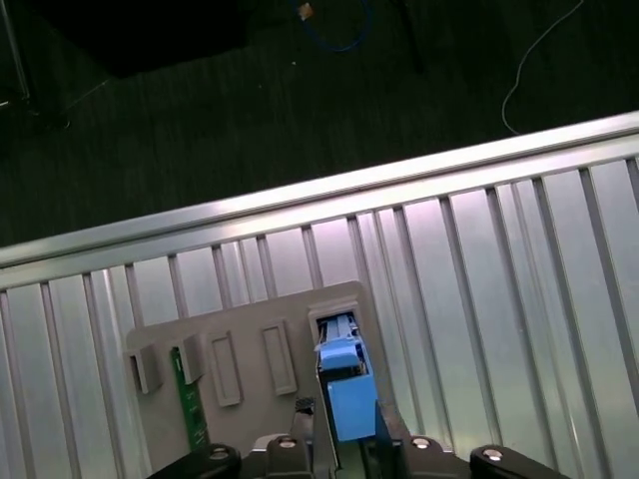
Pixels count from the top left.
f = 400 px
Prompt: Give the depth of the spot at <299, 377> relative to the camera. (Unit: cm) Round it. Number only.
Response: 32

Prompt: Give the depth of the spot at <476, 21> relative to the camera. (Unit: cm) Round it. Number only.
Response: 115

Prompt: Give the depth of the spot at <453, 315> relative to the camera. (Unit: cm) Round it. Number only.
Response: 33

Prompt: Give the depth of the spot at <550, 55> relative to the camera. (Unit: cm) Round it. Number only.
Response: 114

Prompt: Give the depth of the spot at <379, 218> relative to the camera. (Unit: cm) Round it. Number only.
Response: 34

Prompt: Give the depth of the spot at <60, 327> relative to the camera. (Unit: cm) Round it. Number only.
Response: 34

